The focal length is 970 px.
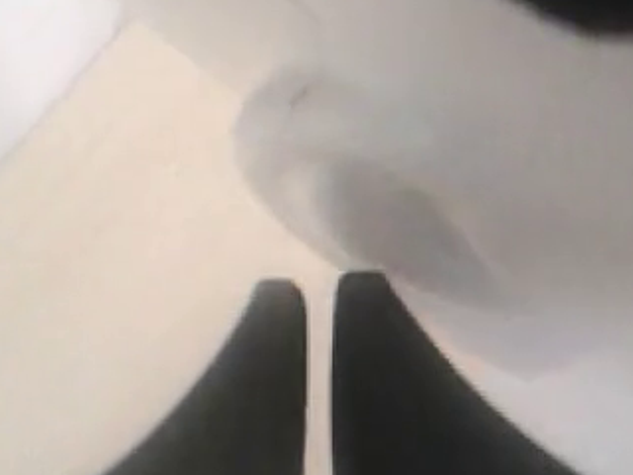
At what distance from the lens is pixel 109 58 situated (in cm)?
62.0

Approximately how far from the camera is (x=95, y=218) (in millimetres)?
534

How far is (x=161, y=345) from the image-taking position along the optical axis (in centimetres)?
46.3

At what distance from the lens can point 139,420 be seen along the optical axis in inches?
17.41

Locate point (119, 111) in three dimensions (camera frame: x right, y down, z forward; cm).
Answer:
(-11.9, -7.6, 58.3)

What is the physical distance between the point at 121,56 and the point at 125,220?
5.62 inches

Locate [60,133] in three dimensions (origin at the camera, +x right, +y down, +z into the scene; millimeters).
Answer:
(-156, -63, 592)

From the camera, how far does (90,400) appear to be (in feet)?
1.510

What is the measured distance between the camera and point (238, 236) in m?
0.486

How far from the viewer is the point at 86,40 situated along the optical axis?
61.8 cm

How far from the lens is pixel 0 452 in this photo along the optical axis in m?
0.463

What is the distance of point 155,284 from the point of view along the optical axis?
489 mm

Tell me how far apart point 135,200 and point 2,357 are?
10.3cm

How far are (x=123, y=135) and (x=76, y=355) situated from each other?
14.5 cm

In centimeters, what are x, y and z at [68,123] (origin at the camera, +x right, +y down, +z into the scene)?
(-15.3, -7.0, 59.6)
